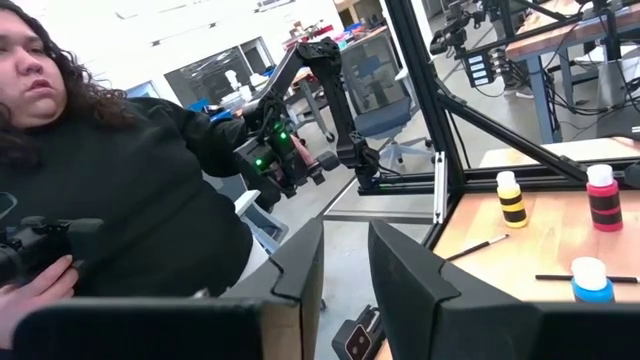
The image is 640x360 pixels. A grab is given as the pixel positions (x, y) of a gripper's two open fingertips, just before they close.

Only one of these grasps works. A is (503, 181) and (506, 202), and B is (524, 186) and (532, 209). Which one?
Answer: A

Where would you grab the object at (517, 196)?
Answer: [[492, 194], [526, 188]]

